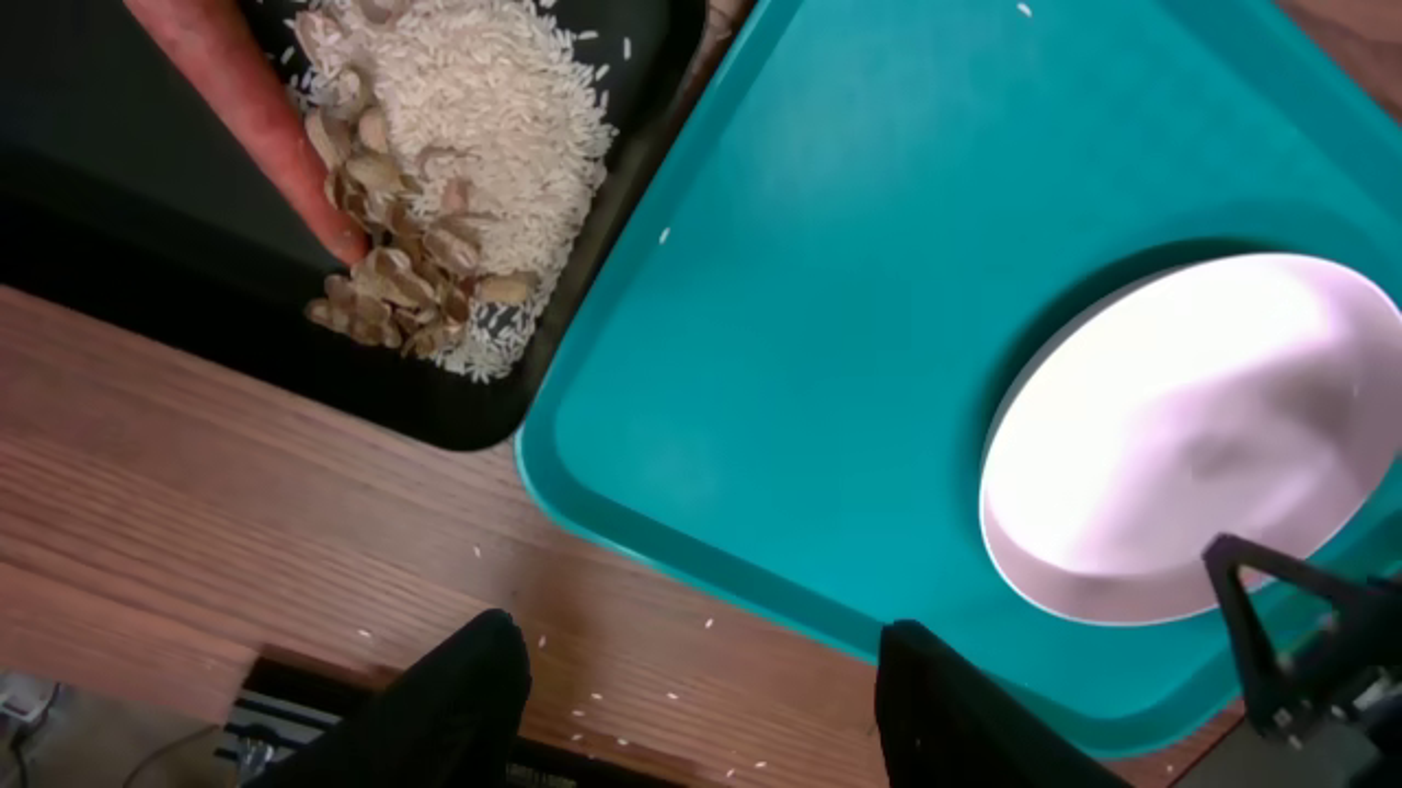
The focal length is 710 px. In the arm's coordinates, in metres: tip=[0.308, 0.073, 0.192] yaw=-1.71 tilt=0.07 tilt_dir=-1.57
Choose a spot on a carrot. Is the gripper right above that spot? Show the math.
Carrot: pixel (250, 108)
Spot straight below the gripper: (665, 263)
Error right in the image ≈ -0.129 m
Error up in the image ≈ 0.057 m
Image right, in the arm's axes = (cos(yaw), sin(yaw)) = (cos(-1.71), sin(-1.71)) = (-0.139, -0.990)
Image up, in the arm's axes = (-sin(yaw), cos(yaw)) = (0.990, -0.139)
Move = error right × image right + error up × image up = -0.129 × (-0.139, -0.990) + 0.057 × (0.990, -0.139) = (0.074, 0.120) m
Goal = tip + move = (0.308, 0.073) + (0.074, 0.120) = (0.382, 0.193) m
Distance to move = √(0.074² + 0.120²) = 0.141 m
Lined up (within 0.02 m)? 0.141 ≥ 0.02, so no
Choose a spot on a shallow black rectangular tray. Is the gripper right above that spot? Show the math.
Shallow black rectangular tray: pixel (163, 239)
Spot straight below the gripper: (665, 263)
Error right in the image ≈ -0.183 m
Error up in the image ≈ 0.011 m
Image right, in the arm's axes = (cos(yaw), sin(yaw)) = (cos(-1.71), sin(-1.71)) = (-0.139, -0.990)
Image up, in the arm's axes = (-sin(yaw), cos(yaw)) = (0.990, -0.139)
Move = error right × image right + error up × image up = -0.183 × (-0.139, -0.990) + 0.011 × (0.990, -0.139) = (0.036, 0.180) m
Goal = tip + move = (0.308, 0.073) + (0.036, 0.180) = (0.344, 0.253) m
Distance to move = √(0.036² + 0.180²) = 0.184 m
Lined up (within 0.02 m)? 0.184 ≥ 0.02, so no
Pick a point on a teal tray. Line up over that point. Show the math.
Teal tray: pixel (951, 160)
Spot straight below the gripper: (665, 263)
Error right in the image ≈ 0.106 m
Error up in the image ≈ 0.039 m
Image right, in the arm's axes = (cos(yaw), sin(yaw)) = (cos(-1.71), sin(-1.71)) = (-0.139, -0.990)
Image up, in the arm's axes = (-sin(yaw), cos(yaw)) = (0.990, -0.139)
Move = error right × image right + error up × image up = 0.106 × (-0.139, -0.990) + 0.039 × (0.990, -0.139) = (0.024, -0.110) m
Goal = tip + move = (0.308, 0.073) + (0.024, -0.110) = (0.332, -0.037) m
Distance to move = √(0.024² + (-0.110)²) = 0.113 m
Lined up to begin with (within 0.02 m)? 0.113 ≥ 0.02, so no
